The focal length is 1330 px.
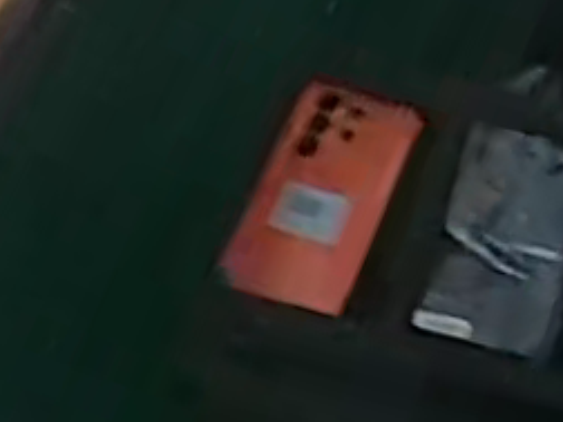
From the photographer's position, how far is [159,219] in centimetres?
77.4

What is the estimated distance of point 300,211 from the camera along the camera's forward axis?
795mm

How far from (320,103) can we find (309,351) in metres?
0.165

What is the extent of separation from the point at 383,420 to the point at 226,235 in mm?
141

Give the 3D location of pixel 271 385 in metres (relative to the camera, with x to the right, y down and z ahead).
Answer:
(-0.006, 0.101, 0.777)

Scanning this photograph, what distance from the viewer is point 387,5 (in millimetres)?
922

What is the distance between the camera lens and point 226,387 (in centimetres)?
78.6

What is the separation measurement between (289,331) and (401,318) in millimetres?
66

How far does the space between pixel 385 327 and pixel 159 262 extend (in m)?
0.134

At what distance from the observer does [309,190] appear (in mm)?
803

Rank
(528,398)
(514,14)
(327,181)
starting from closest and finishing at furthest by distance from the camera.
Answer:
(528,398) → (327,181) → (514,14)

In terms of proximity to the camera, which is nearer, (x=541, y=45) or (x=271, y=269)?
(x=271, y=269)

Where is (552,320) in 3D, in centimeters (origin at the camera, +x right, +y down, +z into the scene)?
(15.1, 6.1, 73.6)

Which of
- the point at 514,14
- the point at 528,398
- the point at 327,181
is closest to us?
the point at 528,398

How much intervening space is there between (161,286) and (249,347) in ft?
0.201

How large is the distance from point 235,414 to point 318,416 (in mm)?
51

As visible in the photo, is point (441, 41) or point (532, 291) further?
point (441, 41)

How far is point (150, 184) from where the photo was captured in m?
0.793

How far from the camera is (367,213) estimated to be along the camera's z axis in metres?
0.782

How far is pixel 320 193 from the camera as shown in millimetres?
800

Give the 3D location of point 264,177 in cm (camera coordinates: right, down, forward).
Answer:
(-1.0, -2.0, 81.2)

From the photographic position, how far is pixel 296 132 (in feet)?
2.703

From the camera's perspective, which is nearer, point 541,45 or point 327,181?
point 327,181
